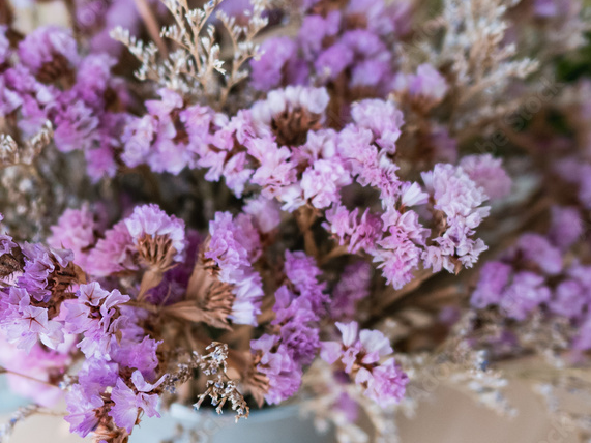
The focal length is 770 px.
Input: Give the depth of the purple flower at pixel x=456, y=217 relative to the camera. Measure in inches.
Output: about 10.6 inches
